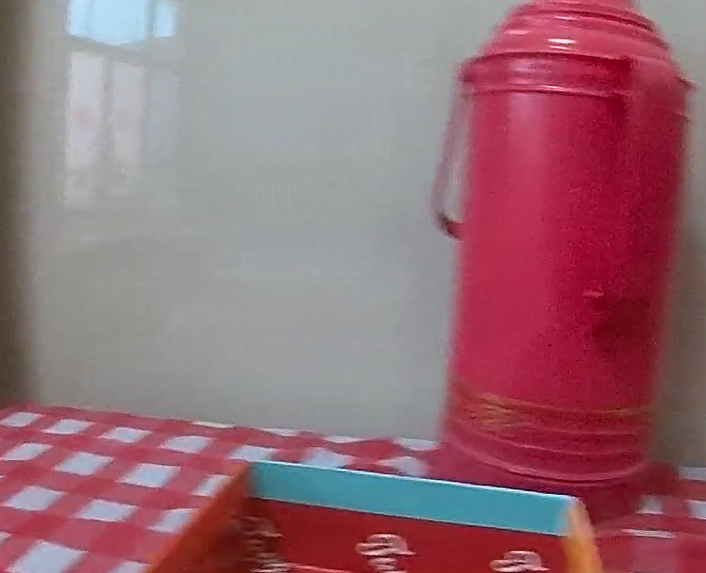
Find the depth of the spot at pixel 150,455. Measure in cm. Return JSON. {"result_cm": 48.9}
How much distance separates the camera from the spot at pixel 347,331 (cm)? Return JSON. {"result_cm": 58.0}
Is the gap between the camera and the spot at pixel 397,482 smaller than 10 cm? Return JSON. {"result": false}
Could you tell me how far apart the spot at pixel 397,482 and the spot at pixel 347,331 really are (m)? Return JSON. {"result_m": 0.257}
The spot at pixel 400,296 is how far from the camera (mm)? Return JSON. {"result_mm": 568}
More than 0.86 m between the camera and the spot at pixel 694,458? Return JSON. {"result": false}
